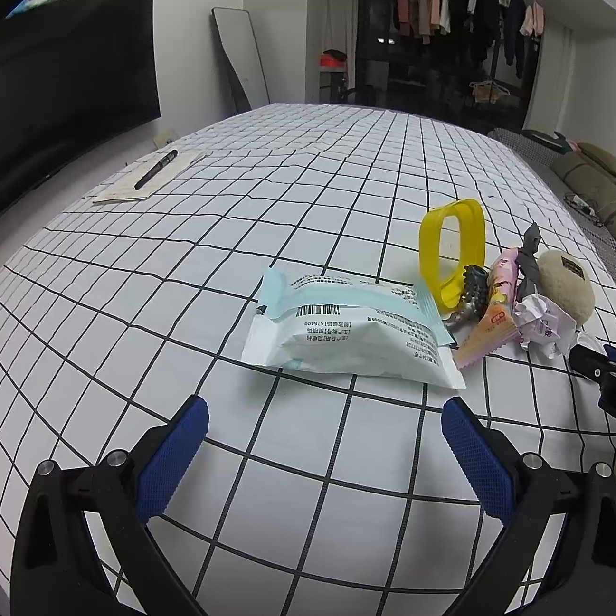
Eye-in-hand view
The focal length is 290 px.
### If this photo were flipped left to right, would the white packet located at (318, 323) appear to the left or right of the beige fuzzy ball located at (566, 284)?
right

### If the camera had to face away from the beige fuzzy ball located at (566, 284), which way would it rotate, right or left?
left

